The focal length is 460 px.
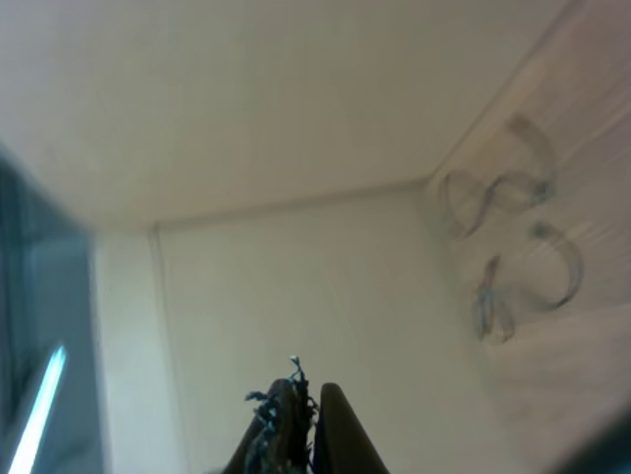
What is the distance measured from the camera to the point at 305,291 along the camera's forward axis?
1005mm

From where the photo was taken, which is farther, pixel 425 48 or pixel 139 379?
pixel 139 379

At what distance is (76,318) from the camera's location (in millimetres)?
2701

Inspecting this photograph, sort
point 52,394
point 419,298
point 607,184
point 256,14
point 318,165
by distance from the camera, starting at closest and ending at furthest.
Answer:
point 256,14 < point 607,184 < point 318,165 < point 419,298 < point 52,394

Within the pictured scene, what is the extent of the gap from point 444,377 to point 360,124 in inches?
23.17

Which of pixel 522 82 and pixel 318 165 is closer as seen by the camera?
pixel 522 82

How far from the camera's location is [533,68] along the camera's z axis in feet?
2.227

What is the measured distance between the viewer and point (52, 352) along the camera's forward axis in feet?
8.332

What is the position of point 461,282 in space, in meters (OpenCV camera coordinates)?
(0.337, 0.103, 1.049)

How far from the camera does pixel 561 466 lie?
826 mm

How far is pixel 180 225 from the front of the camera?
0.995 meters

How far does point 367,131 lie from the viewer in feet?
2.603

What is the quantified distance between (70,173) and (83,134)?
0.115 meters

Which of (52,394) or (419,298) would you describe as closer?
(419,298)

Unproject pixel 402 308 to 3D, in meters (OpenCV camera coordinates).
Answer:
(0.198, 0.162, 1.036)

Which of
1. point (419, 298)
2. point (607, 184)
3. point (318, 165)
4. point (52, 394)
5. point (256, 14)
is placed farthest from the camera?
point (52, 394)

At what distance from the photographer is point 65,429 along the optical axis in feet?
8.175

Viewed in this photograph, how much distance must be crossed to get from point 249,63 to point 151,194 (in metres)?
0.373

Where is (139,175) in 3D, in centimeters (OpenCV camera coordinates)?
(-28.9, -10.2, 75.1)

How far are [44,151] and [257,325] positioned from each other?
51.9 centimetres

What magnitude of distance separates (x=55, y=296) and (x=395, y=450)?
8.132 feet

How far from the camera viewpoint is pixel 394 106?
2.411 feet

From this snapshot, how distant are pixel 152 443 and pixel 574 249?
2.627 feet
